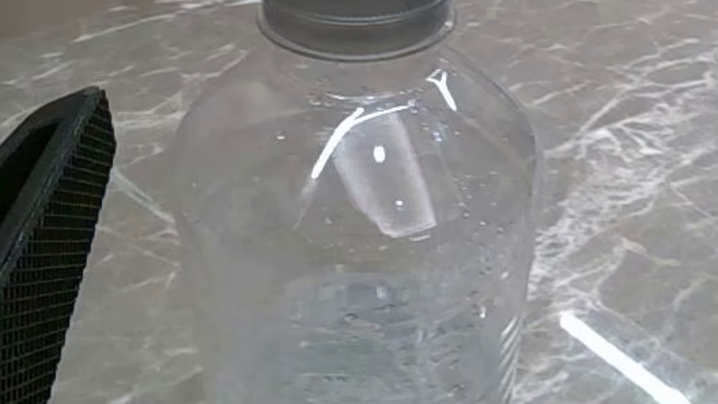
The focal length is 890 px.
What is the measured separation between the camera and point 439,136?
0.454 feet

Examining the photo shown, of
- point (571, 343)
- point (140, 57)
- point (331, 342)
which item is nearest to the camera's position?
point (331, 342)

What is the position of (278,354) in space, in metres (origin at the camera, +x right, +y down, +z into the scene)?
(-0.013, 0.025, 0.146)

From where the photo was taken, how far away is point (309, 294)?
5.47 inches

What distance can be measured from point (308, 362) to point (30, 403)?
6.2 cm

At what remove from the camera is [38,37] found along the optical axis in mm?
476

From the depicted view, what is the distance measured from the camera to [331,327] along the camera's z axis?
0.14 metres

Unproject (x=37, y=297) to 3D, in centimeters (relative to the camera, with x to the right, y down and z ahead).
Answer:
(-3.3, 1.0, 9.1)

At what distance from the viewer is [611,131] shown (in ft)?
1.31

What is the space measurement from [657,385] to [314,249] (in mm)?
187

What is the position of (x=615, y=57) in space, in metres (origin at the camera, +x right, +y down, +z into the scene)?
(0.133, -0.076, 0.456)

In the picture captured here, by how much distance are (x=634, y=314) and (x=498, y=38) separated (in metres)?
0.21

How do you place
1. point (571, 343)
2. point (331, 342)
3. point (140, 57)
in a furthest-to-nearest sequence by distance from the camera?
1. point (140, 57)
2. point (571, 343)
3. point (331, 342)

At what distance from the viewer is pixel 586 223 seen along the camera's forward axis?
1.141ft

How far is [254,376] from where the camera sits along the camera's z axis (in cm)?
15.2

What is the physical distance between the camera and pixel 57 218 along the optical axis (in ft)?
0.32

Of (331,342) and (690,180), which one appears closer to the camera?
(331,342)

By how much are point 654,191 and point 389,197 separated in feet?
0.84

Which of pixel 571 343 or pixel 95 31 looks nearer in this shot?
pixel 571 343

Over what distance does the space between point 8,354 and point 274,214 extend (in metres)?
0.06

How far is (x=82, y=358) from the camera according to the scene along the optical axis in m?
0.29

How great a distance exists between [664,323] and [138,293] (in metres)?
0.18
